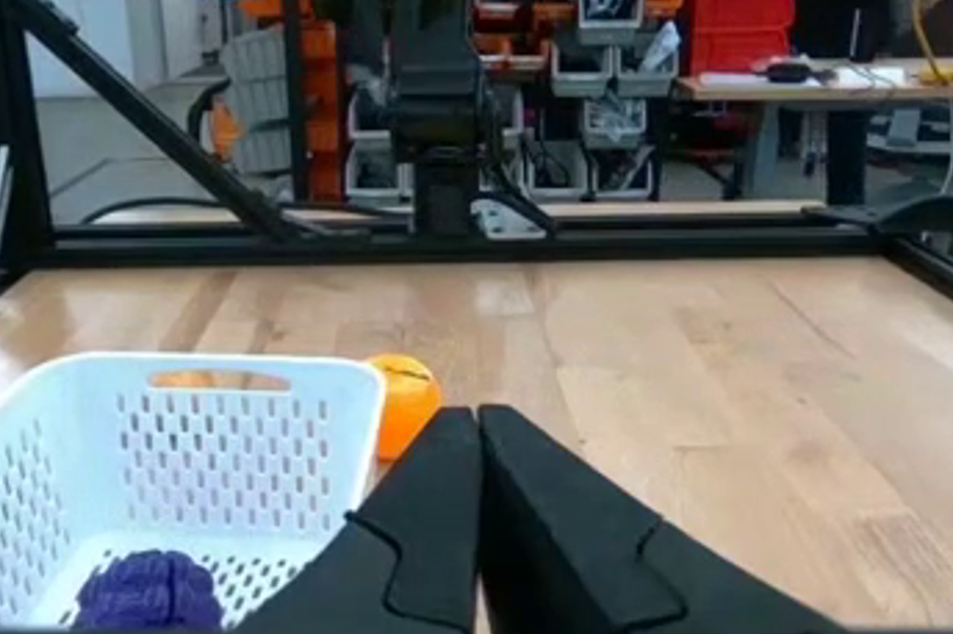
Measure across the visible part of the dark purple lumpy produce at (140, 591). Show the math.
Actual size: about 4.3 cm
Edge pixels: (81, 591), (211, 591)
Apparent size = 211 - 81 = 130 px
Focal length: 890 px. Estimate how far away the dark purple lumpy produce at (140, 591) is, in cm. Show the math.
Distance from the camera = focal length * actual size / apparent size = 890 * 4.3 / 130 = 29.4 cm
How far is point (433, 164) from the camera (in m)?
0.74
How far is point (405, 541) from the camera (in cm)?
6.8
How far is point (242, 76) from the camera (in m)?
2.73
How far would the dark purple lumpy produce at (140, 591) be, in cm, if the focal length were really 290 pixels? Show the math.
Distance from the camera = focal length * actual size / apparent size = 290 * 4.3 / 130 = 9.6 cm
